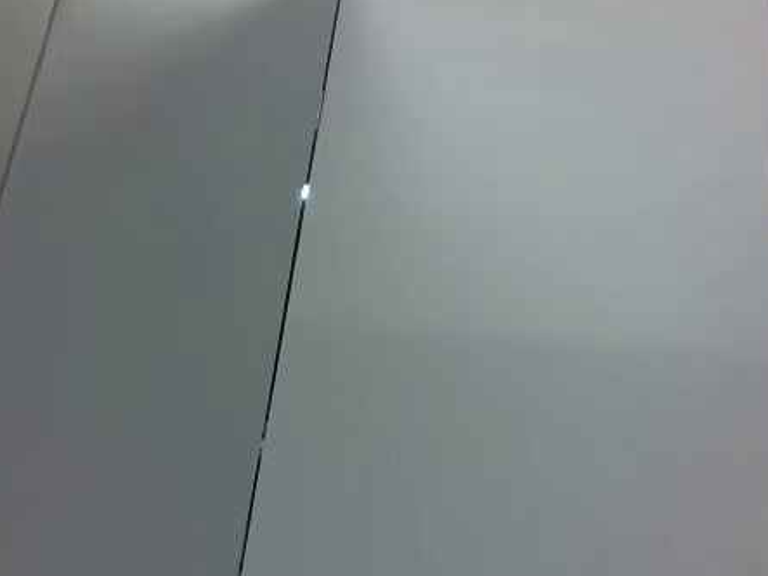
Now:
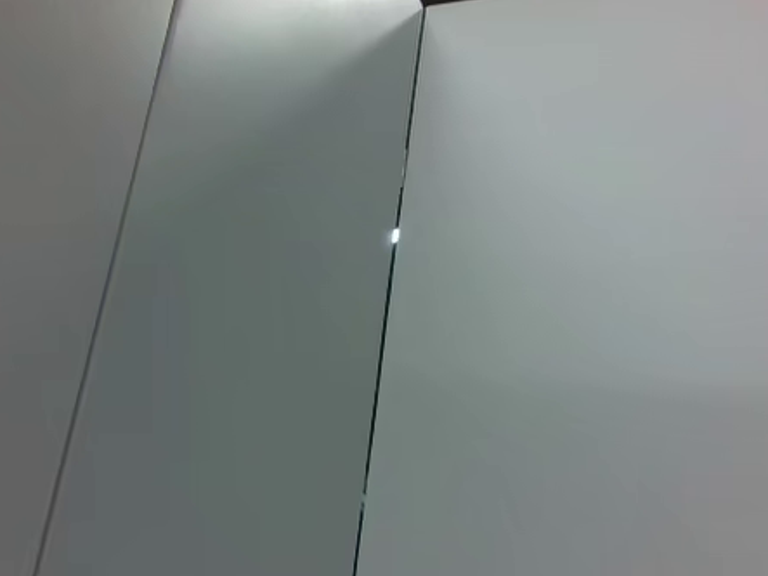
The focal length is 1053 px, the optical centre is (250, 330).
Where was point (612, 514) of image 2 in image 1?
[504, 466]
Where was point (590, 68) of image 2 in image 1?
[509, 20]
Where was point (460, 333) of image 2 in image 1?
[366, 282]
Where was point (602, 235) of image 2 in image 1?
[511, 189]
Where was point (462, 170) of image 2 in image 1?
[376, 117]
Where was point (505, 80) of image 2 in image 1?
[424, 28]
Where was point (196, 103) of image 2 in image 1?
[101, 21]
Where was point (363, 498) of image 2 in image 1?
[261, 444]
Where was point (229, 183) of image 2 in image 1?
[134, 109]
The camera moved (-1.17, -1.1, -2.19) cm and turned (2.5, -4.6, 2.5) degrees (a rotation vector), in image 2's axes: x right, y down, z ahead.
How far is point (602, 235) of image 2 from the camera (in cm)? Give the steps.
Match in image 1: (511, 189)
Lens distortion: small
With the camera's turn undone = (511, 189) rotated by (-2.5, 4.6, -2.5) degrees = (596, 220)
Parallax in y = 220 - 235 = -15 px
Pixels from centre = 220 - 330 = -110 px
Depth = (focal length × move down - pixels from centre × move ahead) / parallax = (1053 × (-1.1) - (-110) × (-2.19)) / (-15) = (-1158.3 - 240.9) / (-15) = -1399.2 / (-15) = 93.3 cm
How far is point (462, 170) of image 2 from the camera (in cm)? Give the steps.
Match in image 1: (376, 117)
Lens distortion: small
With the camera's turn undone = (376, 117) rotated by (-2.5, 4.6, -2.5) degrees = (453, 155)
Parallax in y = 155 - 170 = -15 px
Pixels from centre = 155 - 330 = -175 px
Depth = (focal length × move down - pixels from centre × move ahead) / parallax = (1053 × (-1.1) - (-175) × (-2.19)) / (-15) = (-1158.3 - 383.25) / (-15) = -1541.55 / (-15) = 102.8 cm
